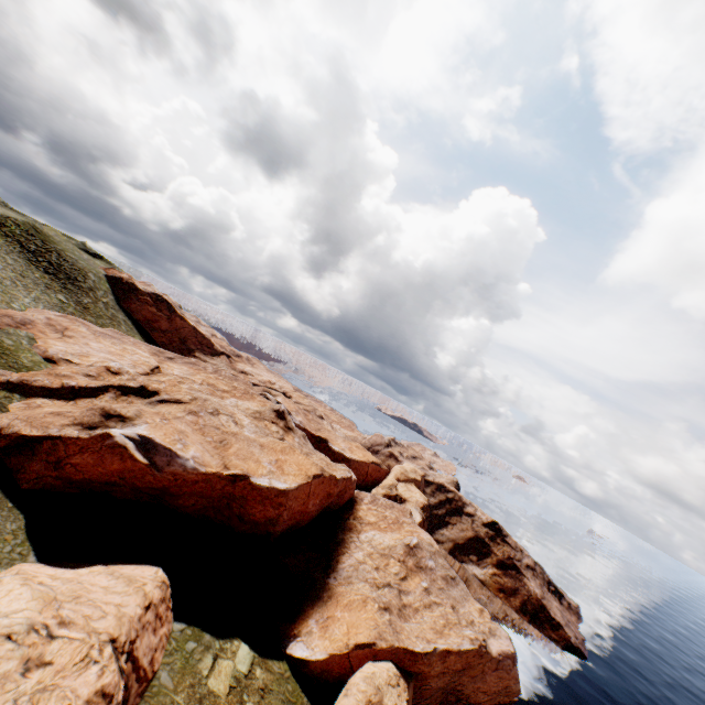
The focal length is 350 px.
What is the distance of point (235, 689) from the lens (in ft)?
73.9

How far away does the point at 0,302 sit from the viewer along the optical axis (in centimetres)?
3675

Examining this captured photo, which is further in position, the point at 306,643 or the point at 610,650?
the point at 610,650

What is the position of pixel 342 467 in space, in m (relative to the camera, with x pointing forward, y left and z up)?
(50.72, 1.51, -16.56)

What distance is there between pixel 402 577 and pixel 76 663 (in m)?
32.1

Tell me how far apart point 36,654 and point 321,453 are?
148 ft

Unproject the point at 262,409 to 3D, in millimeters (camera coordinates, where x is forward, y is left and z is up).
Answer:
(55094, 14032, -8867)

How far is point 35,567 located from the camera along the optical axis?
19.5m

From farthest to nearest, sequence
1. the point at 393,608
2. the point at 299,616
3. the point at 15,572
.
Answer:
the point at 393,608, the point at 299,616, the point at 15,572

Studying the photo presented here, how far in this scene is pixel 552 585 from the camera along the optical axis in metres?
68.6

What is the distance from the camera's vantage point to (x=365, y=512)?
51312 mm

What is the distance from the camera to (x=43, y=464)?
2405 centimetres

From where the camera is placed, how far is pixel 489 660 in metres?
31.8

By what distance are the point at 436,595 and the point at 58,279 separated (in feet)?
211

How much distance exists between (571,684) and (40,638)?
204 ft

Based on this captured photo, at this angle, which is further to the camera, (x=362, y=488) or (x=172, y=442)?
(x=362, y=488)

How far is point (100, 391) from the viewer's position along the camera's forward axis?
1307 inches

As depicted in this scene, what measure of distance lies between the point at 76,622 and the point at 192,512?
15526 millimetres

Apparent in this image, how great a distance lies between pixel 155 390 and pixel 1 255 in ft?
96.5

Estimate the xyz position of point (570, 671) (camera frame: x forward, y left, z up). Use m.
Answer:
(50.09, -30.92, -45.32)

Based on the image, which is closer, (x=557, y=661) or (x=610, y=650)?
(x=557, y=661)

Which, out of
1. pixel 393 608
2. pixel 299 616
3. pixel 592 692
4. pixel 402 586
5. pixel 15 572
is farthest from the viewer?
pixel 592 692

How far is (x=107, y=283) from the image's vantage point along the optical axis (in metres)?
61.8
